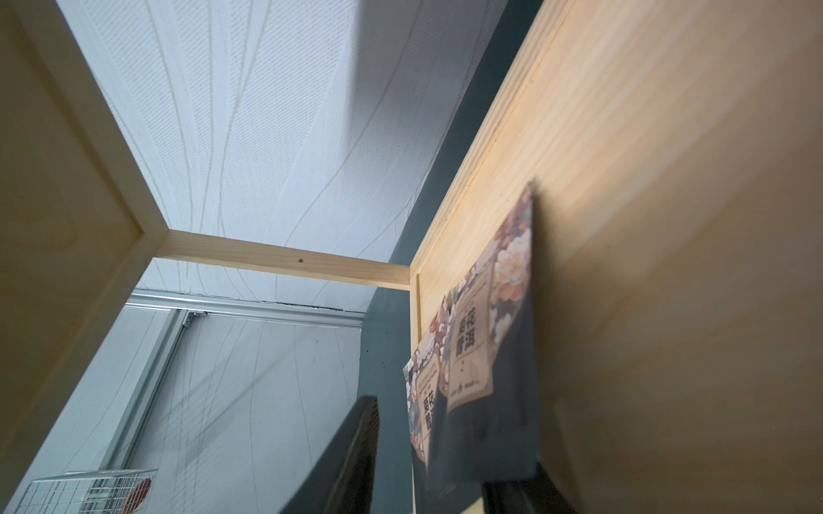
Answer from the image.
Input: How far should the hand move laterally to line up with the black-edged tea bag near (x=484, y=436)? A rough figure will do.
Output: right by 0.02 m
